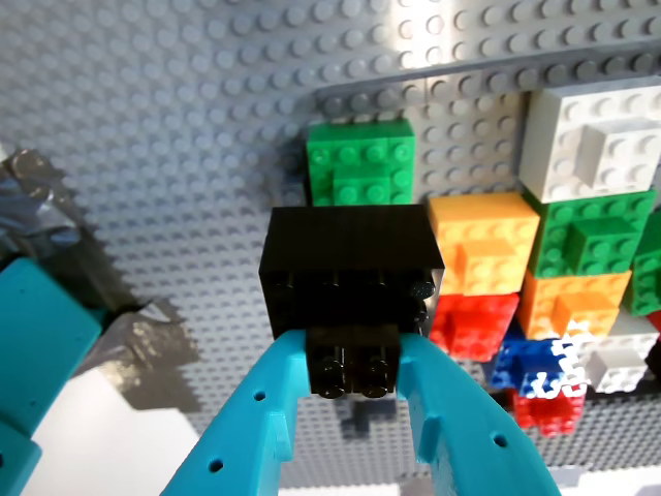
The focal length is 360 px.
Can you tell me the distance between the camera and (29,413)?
0.102 m

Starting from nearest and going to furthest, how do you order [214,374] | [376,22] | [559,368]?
[376,22] → [559,368] → [214,374]

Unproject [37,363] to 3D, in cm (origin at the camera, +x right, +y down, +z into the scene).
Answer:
(-9.0, 3.6, 11.0)

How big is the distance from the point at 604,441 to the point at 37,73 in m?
0.322

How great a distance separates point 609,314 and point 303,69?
0.122 meters

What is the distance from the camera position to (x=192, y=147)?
11.8 cm

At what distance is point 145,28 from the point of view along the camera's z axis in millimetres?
99

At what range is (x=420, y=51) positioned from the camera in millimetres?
99

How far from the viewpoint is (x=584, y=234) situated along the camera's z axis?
0.103 meters

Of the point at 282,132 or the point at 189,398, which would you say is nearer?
the point at 282,132

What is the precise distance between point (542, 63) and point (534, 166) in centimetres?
2.8

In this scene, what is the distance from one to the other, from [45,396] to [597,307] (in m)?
0.174

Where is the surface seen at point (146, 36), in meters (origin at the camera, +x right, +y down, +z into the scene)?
(-0.051, -0.058, 0.099)

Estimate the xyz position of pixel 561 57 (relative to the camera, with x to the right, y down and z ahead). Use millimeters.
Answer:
(59, -49, 94)

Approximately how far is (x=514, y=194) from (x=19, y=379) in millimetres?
162

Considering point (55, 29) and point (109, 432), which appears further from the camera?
point (109, 432)

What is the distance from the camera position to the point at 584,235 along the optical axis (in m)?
0.103

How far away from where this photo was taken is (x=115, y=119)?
0.375 ft

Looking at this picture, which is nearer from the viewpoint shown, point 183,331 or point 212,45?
point 212,45

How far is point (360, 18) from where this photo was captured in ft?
0.314

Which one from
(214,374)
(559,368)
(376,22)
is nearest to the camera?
(376,22)

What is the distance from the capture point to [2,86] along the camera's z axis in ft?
0.362

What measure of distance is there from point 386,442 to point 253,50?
22.1cm
